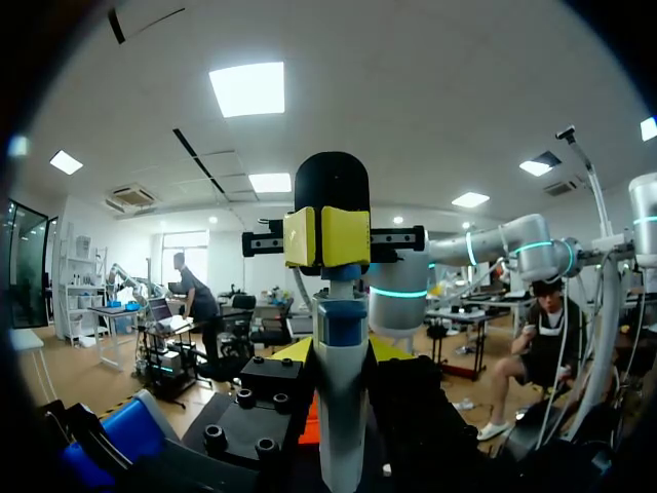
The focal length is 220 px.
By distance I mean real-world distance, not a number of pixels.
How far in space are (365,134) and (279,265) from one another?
3831 mm

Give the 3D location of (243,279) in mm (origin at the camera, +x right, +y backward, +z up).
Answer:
(-2288, -4886, -549)

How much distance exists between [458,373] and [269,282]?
4340mm

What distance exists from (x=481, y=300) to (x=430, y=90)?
3.089 metres

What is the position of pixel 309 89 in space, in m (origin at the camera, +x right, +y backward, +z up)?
(-0.241, -1.386, 1.367)

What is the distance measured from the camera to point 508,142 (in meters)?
1.755

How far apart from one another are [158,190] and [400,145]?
3683 millimetres

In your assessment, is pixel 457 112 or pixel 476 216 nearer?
pixel 457 112

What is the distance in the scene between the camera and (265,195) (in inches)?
139.80

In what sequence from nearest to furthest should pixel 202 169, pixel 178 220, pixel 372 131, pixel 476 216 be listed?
pixel 372 131 < pixel 202 169 < pixel 178 220 < pixel 476 216

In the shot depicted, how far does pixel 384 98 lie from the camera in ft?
4.902

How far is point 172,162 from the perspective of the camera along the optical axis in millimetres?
1964

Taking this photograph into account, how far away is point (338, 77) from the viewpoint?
49.74 inches

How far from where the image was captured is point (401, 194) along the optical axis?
12.182ft

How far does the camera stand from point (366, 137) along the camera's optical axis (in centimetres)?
210.1

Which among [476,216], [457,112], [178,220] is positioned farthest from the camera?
[476,216]

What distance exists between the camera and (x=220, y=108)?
52.17 inches

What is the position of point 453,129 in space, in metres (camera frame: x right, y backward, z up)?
(1.226, -1.814, 1.366)

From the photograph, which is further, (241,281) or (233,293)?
(241,281)

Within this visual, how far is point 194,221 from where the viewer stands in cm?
401.9

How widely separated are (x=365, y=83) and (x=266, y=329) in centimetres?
308.0

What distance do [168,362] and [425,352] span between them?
136.54 inches

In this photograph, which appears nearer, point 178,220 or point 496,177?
point 496,177
